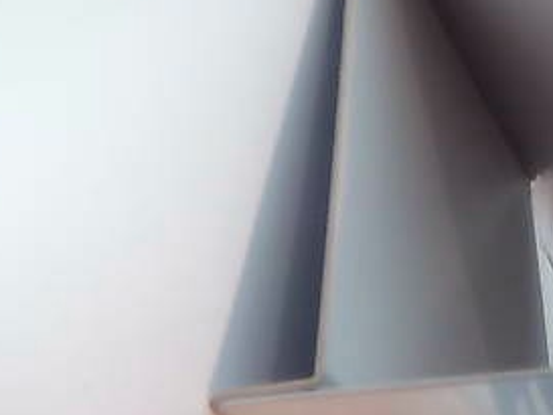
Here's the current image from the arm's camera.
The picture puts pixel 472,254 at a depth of 360 millimeters.
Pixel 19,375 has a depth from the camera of 180 millimeters.
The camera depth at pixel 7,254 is 182 millimeters.
